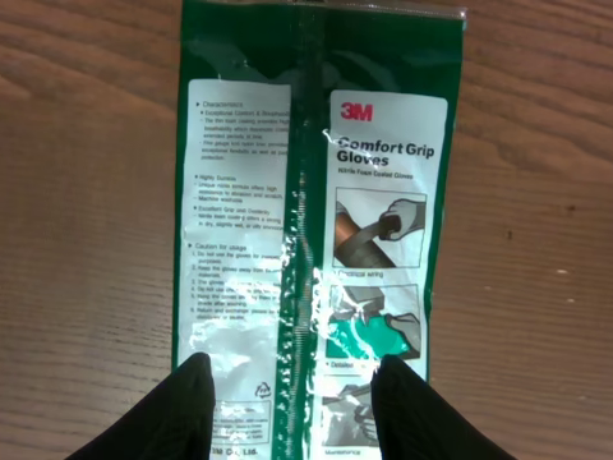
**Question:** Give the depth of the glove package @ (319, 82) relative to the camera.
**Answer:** Approx. 197 millimetres

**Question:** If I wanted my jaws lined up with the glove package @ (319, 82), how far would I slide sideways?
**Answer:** Right by 14 millimetres

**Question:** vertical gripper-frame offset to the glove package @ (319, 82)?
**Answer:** Up by 49 millimetres

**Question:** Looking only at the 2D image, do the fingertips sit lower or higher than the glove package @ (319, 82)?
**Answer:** Lower

